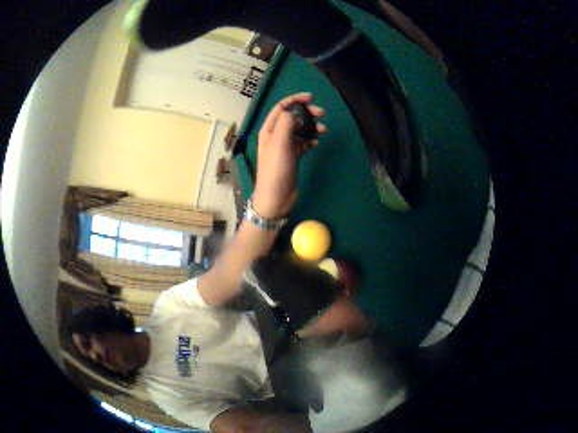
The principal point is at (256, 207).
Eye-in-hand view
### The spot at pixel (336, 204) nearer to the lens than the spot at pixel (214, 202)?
yes

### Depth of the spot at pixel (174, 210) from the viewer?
76.5 in

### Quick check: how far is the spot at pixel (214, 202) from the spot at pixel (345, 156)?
90.3 in

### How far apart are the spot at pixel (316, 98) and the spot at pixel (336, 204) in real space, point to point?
9.5 in

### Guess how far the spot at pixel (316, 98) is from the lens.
9.5 in

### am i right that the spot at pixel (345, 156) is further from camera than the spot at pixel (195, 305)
no

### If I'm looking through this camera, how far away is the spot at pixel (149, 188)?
74.4 in

